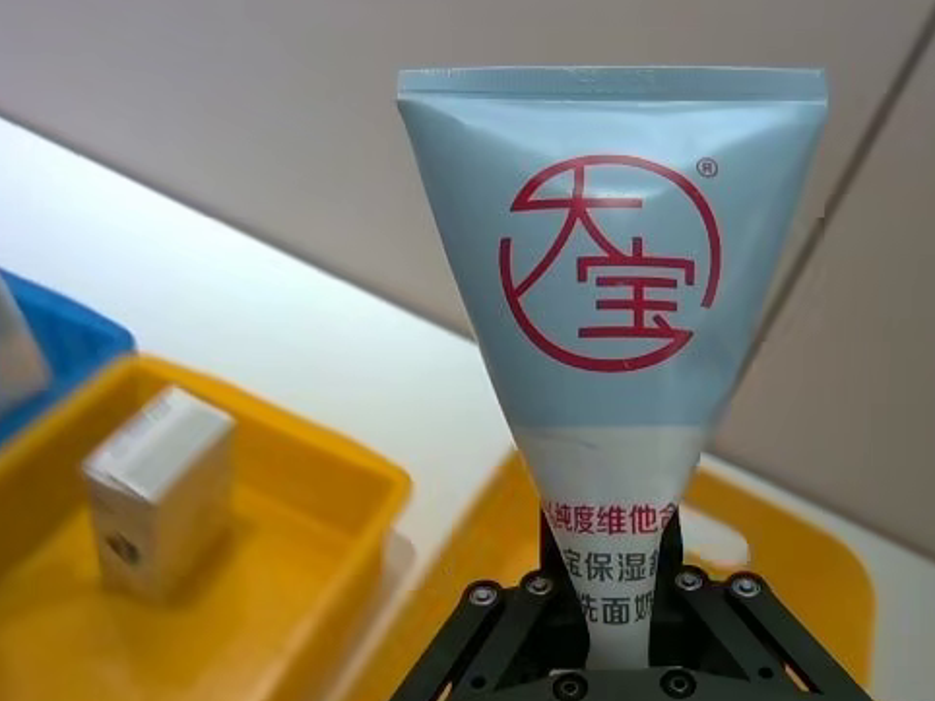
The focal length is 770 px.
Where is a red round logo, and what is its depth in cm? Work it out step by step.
Position in the image: (608, 298)
Edges: (499, 264), (720, 264)
Apparent size = 720 − 499 = 221 px
Physical size ≈ 3.7 cm
Depth = focal length × physical size / apparent size = 770 × 3.7 / 221 = 12.9 cm
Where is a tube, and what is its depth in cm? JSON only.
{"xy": [612, 206], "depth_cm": 12.3}
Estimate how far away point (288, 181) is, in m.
0.577
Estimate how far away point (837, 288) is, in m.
0.449
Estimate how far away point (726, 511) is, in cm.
41.0
